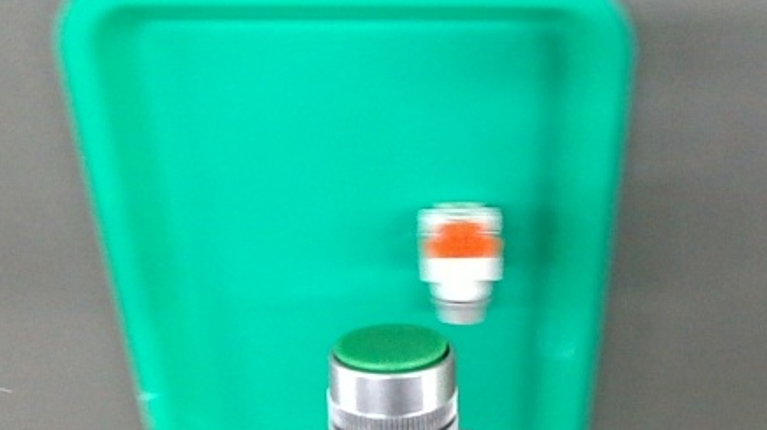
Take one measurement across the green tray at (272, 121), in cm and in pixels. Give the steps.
Actual size ≈ 26.4 cm
Edge pixels: (102, 242), (609, 242)
Size in pixels = 609 − 102 = 507 px
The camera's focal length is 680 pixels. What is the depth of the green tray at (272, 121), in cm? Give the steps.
Depth = focal length × actual size / size in pixels = 680 × 26.4 / 507 = 35.4 cm
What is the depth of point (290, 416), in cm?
44.1
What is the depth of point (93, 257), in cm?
38.9
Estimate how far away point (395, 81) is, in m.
0.34
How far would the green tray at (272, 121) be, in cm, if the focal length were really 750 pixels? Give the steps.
Depth = focal length × actual size / size in pixels = 750 × 26.4 / 507 = 39.1 cm
